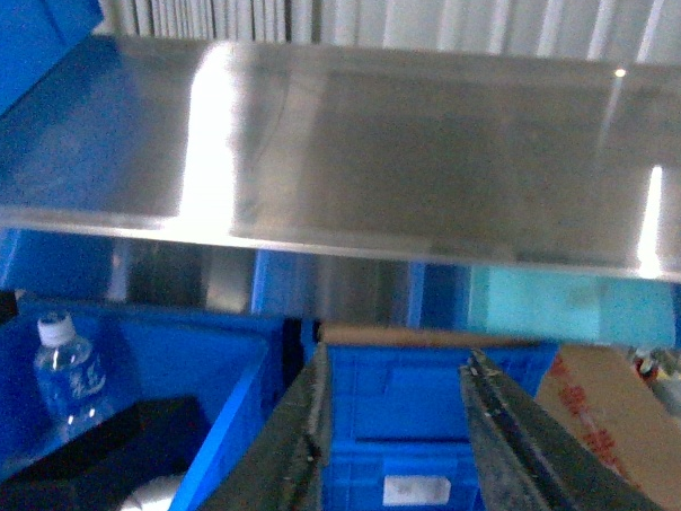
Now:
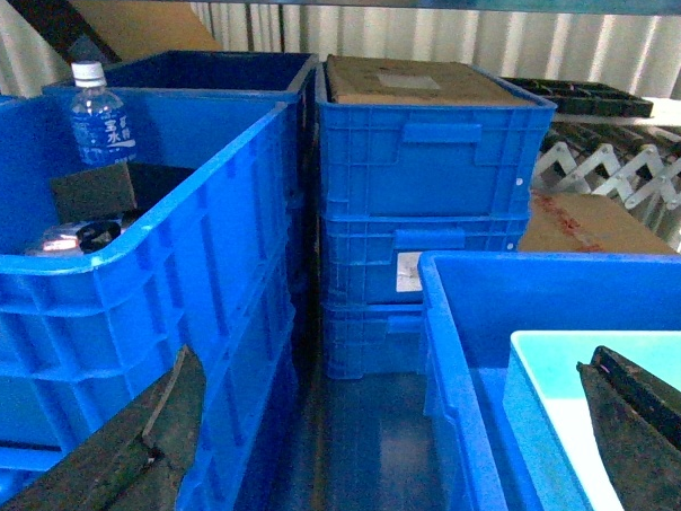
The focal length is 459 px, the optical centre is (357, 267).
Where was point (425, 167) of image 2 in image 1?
[416, 400]
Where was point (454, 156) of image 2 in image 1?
[447, 391]
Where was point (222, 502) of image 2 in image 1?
out of view
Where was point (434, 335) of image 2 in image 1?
out of view
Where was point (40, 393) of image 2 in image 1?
out of view
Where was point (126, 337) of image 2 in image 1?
out of view
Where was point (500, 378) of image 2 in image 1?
out of view
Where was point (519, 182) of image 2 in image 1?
hidden
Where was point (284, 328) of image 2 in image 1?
out of view
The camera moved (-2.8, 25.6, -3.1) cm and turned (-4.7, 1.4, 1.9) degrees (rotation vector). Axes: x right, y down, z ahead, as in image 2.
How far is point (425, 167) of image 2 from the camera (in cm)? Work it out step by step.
In image 1: (416, 400)
Lens distortion: small
With the camera's turn undone = (416, 400) rotated by (4.7, -1.4, -1.9) degrees = (407, 358)
Shift in y = 358 - 167 = 191 px
Pixels from centre = 358 - 267 = 91 px
Depth = (focal length · move down - pixels from centre · move ahead) / shift = (459 · 25.6 - 91 · (-3.1)) / 191 = (11750.4 - (-282.1)) / 191 = 12032.5 / 191 = 63.0 cm
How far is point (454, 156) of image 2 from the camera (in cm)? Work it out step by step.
In image 1: (447, 391)
Lens distortion: small
With the camera's turn undone = (447, 391) rotated by (4.7, -1.4, -1.9) degrees = (437, 348)
Shift in y = 348 - 156 = 192 px
Pixels from centre = 348 - 267 = 81 px
Depth = (focal length · move down - pixels from centre · move ahead) / shift = (459 · 25.6 - 81 · (-3.1)) / 192 = (11750.4 - (-251.1)) / 192 = 12001.5 / 192 = 62.5 cm
